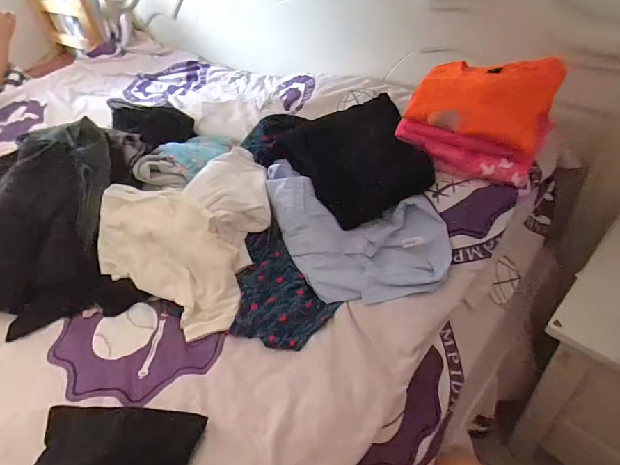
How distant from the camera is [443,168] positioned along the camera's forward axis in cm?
65.6

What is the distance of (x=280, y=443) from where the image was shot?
1.546 feet

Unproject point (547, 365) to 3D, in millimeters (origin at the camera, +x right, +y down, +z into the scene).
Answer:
(411, 229, 673)

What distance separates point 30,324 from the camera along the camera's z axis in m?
0.65

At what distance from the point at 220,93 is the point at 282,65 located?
0.21 metres

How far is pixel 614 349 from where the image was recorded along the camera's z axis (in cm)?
65.1

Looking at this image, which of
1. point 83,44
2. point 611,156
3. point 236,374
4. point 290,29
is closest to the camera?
point 236,374

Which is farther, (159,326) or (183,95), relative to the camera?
(183,95)

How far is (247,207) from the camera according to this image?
66.5 centimetres

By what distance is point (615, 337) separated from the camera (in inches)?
25.01

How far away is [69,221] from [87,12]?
1.22m

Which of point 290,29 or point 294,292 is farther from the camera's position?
point 290,29

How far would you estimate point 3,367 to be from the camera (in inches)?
23.40

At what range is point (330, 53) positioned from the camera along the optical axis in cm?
112.0

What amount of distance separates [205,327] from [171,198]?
234 millimetres

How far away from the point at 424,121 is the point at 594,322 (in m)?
0.47

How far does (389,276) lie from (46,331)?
57.1 cm

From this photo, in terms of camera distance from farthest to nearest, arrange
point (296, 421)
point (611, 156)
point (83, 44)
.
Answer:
point (83, 44)
point (611, 156)
point (296, 421)

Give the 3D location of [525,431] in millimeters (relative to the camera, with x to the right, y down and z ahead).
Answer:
(425, 393, 767)

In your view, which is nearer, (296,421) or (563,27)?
(296,421)

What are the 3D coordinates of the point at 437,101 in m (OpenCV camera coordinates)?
(0.209, -0.214, 0.641)

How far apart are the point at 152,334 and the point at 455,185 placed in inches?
21.53

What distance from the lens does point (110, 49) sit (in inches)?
59.03
